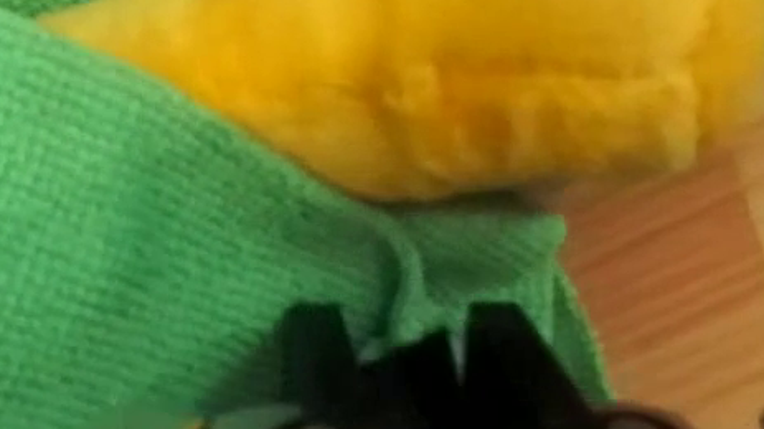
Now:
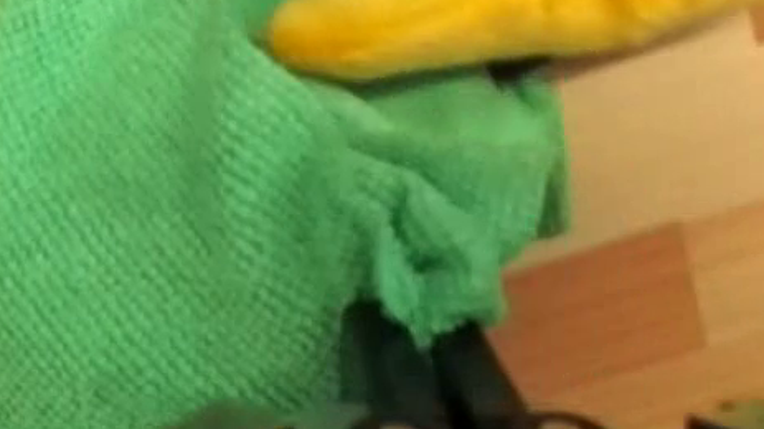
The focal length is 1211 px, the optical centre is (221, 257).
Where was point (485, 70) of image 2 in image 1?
moved
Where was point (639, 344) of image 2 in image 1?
[687, 297]
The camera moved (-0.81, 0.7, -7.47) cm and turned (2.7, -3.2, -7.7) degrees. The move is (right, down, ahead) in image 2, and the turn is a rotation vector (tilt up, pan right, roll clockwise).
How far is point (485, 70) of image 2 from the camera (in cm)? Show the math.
Same point in image 1: it moved, so can't triangulate
Depth by eye ≈ 21.8 cm
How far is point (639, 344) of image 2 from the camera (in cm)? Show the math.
Same point in image 1: (687, 297)
Lens distortion: small
Without the rotation = (687, 297) rotated by (-2.7, 3.2, 7.7) degrees = (754, 424)
Parallax in x = 754 - 639 = 115 px
Pixels from centre = 754 - 221 = 533 px
Depth = (focal length × move right - pixels from centre × move ahead) / parallax = (1211 × (-0.81) - 533 × (-7.47)) / 115 = (-980.91 - (-3981.51)) / 115 = 3000.6 / 115 = 26.1 cm
